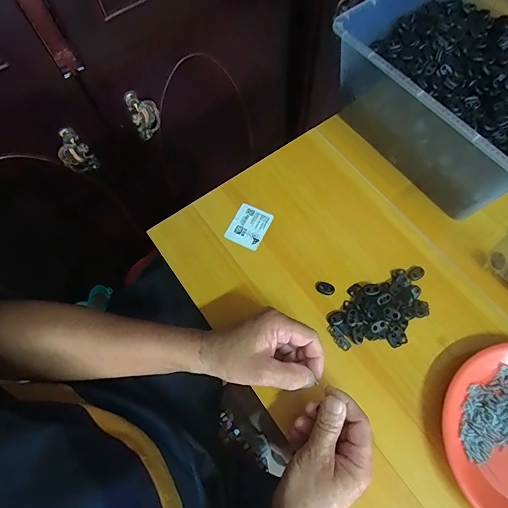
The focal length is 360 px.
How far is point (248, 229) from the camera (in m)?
0.488
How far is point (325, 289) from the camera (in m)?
0.447
